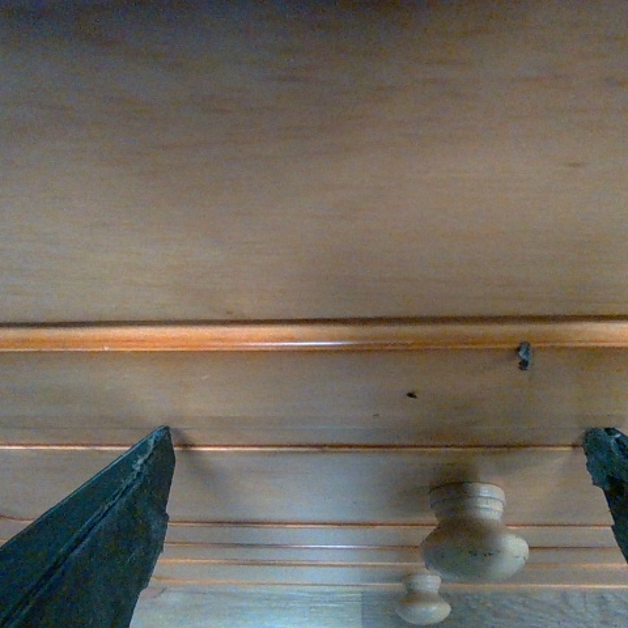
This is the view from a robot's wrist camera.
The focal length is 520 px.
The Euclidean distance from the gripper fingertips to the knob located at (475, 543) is 3.6 cm.
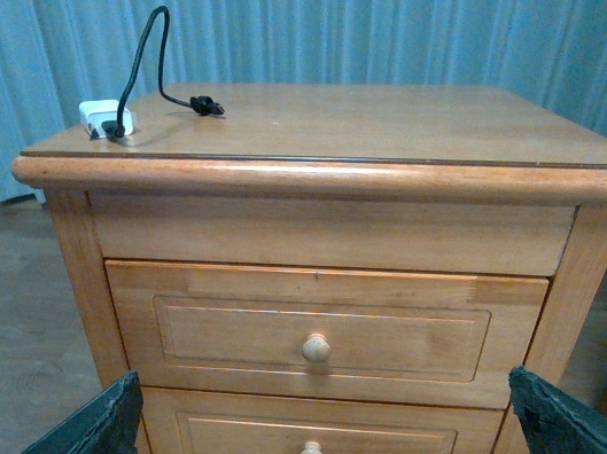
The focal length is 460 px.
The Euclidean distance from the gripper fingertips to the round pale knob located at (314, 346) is 30.3 cm.
